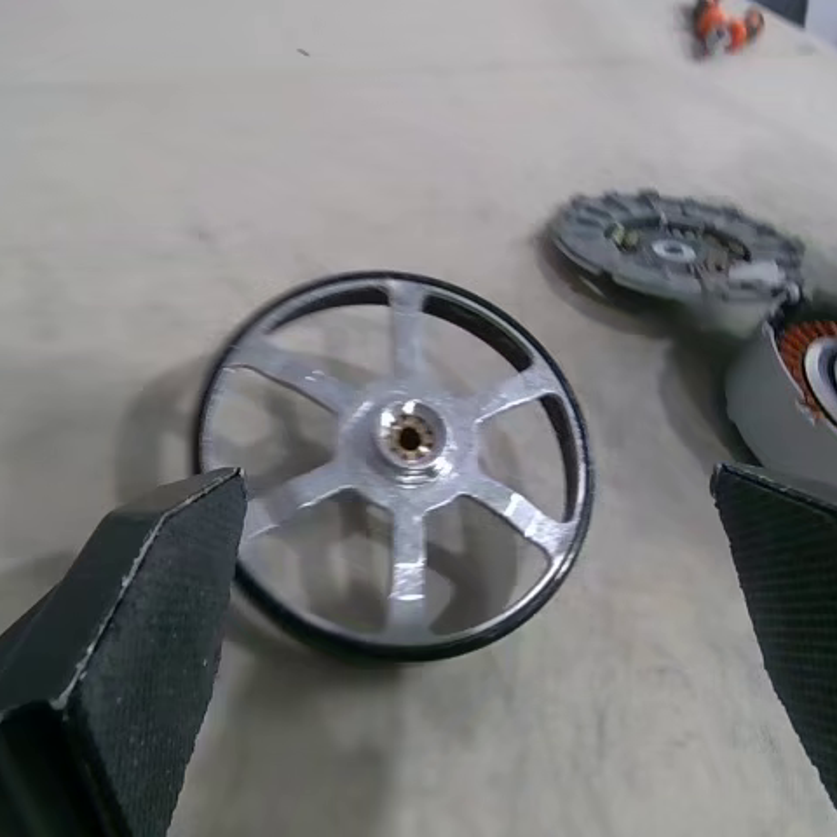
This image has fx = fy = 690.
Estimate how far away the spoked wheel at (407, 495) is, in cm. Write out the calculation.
True size ≈ 8.9 cm
Endpoints: (332, 277), (461, 653)
Apparent size = sqrt((461 - 332)^2 + (653 - 277)^2) = 398 px
Depth = focal length * true size / apparent size = 690 * 8.9 / 398 = 15.4 cm
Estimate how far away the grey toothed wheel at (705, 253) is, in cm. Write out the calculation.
True size ≈ 9.0 cm
Endpoints: (551, 225), (797, 270)
Apparent size = sqrt((797 - 551)^2 + (270 - 225)^2) = 250 px
Depth = focal length * true size / apparent size = 690 * 9.0 / 250 = 24.8 cm
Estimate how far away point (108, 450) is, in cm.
15.7
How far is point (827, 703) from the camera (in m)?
0.075
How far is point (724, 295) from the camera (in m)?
0.233
